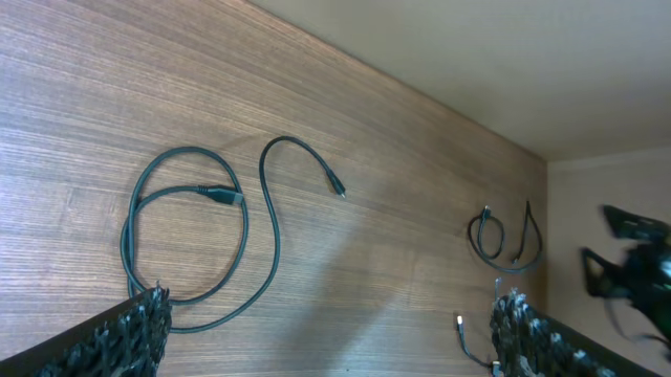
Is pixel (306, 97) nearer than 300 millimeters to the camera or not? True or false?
false
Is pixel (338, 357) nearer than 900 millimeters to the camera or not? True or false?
true
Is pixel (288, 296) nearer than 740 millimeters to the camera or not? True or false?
true
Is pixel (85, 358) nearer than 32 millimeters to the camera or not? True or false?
false
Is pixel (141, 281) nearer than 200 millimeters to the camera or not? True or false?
false
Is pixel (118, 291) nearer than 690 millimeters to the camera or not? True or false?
true
